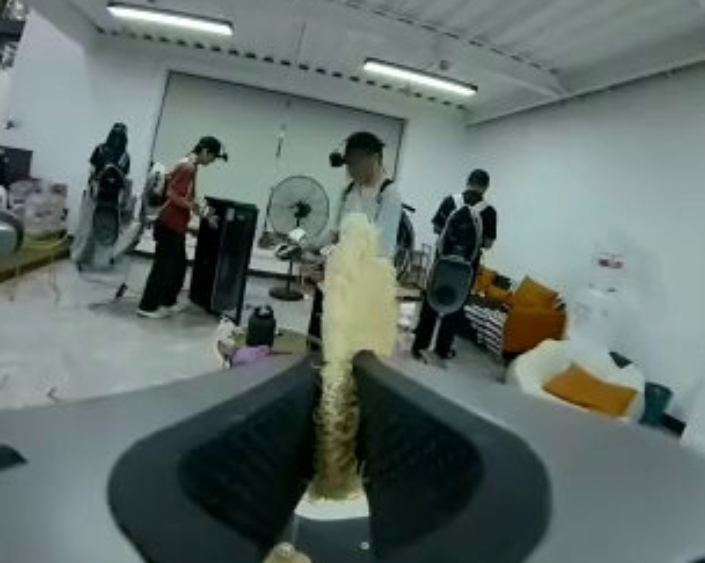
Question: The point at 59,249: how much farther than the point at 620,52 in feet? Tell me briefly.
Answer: Around 4.2 feet, I think.

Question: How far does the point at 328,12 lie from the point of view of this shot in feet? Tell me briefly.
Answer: About 7.6 feet from the camera.

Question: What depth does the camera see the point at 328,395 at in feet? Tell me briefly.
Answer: About 0.4 feet.

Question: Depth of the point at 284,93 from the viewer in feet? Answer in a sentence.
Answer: Its depth is about 14.1 feet.

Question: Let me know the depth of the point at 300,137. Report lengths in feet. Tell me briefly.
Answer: Approximately 14.9 feet.

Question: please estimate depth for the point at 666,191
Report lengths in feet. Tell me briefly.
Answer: About 7.0 feet from the camera.

